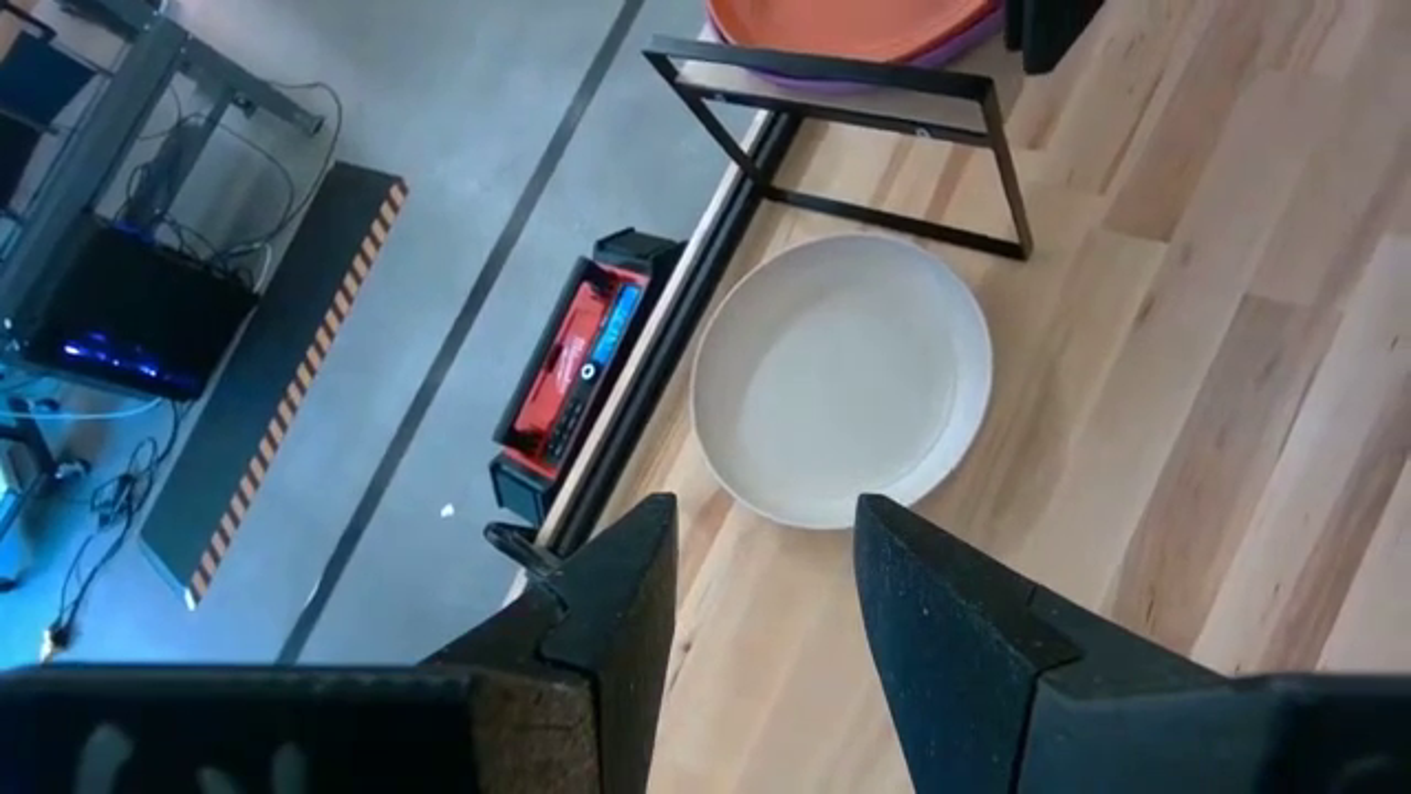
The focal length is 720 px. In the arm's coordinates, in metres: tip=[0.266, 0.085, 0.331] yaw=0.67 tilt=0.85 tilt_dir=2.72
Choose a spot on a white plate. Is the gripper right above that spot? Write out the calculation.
White plate: at (845, 360)
Spot straight below the gripper: (1020, 645)
Error right in the picture ≈ -0.083 m
Error up in the picture ≈ 0.187 m
Picture right, in the arm's axes = (cos(yaw), sin(yaw)) = (cos(0.67), sin(0.67)) = (0.784, 0.621)
Picture up, in the arm's axes = (-sin(yaw), cos(yaw)) = (-0.621, 0.784)
Move = error right × picture right + error up × picture up = -0.083 × (0.784, 0.621) + 0.187 × (-0.621, 0.784) = (-0.181, 0.095) m
Goal = tip + move = (0.266, 0.085) + (-0.181, 0.095) = (0.085, 0.180) m
Distance to move = √((-0.181)² + 0.095²) = 0.204 m
Lined up (within 0.02 m)? 0.204 ≥ 0.02, so no
